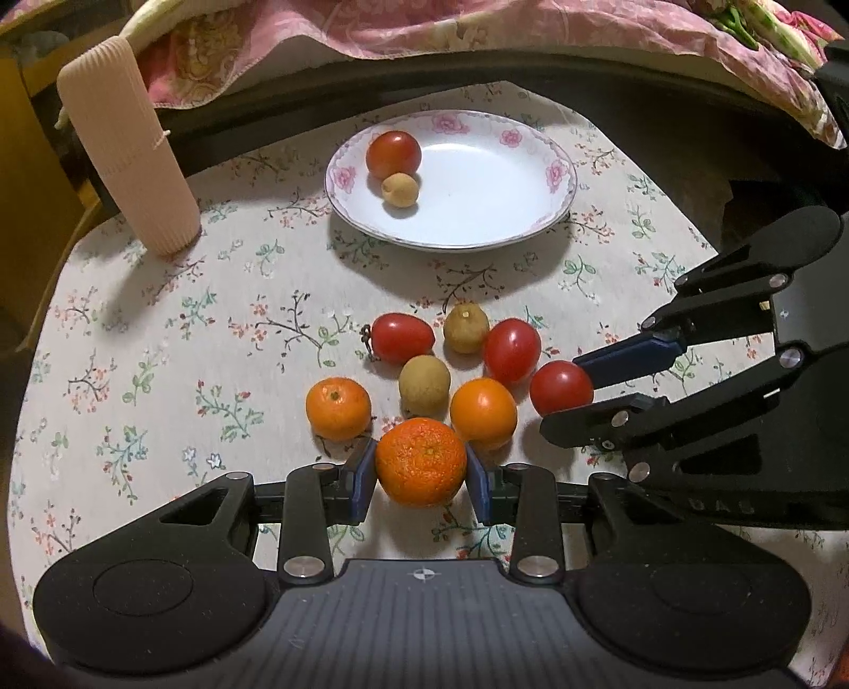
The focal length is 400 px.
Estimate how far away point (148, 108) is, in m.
0.178
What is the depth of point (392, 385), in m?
0.209
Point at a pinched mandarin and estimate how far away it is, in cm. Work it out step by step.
Position in the image: (421, 460)
Edges: (421, 417), (421, 507)
Span in the image = 507 − 417 = 90 px
True span ≈ 3.2 cm
Depth = focal length × true span ÷ span in the image = 400 × 3.2 ÷ 90 = 14.2 cm
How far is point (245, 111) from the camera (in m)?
0.282
